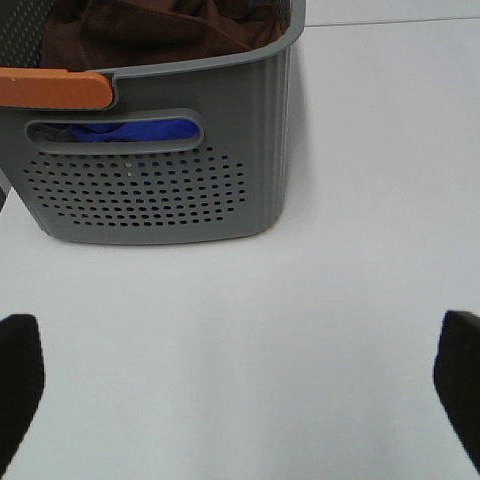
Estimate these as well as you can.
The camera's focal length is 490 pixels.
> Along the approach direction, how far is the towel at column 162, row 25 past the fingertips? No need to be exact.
39 centimetres.
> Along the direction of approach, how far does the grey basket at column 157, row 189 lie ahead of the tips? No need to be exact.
27 centimetres.
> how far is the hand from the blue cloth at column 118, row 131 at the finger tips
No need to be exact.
26 centimetres.
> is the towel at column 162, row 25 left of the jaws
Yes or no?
Yes.
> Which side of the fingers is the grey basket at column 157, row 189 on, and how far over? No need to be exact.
Left 6 centimetres.
